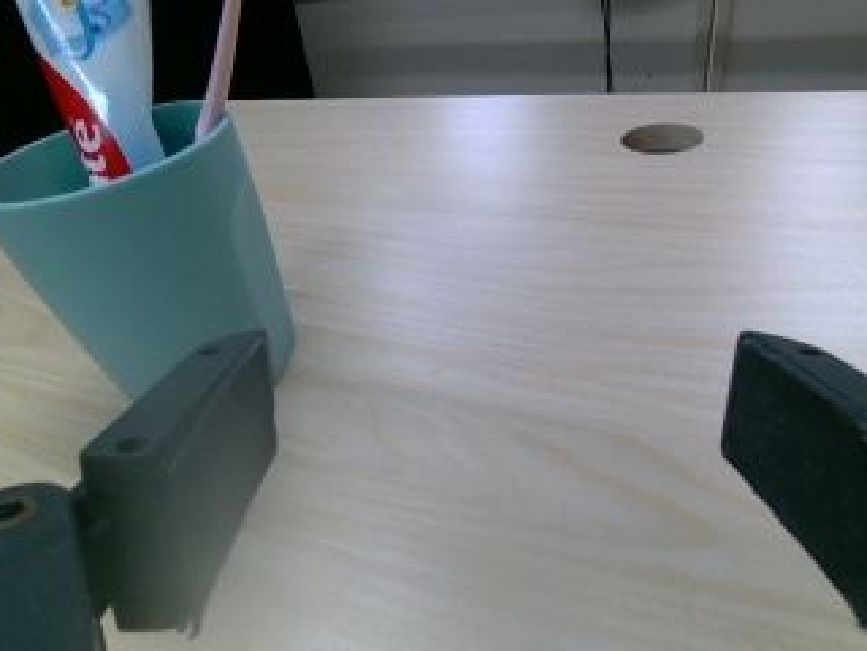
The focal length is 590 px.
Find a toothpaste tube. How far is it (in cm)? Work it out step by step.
Pixel: (90, 33)
Edge pixels: (54, 94), (150, 57)
Span in pixels = √((150 − 54)² + (94 − 57)²) = 103 px
True span ≈ 3.3 cm
Depth = focal length × true span ÷ span in pixels = 590 × 3.3 ÷ 103 = 18.9 cm
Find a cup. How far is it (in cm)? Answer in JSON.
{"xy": [142, 253], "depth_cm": 18.2}
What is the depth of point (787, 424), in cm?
8.4
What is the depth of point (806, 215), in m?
0.278
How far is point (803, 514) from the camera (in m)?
0.081
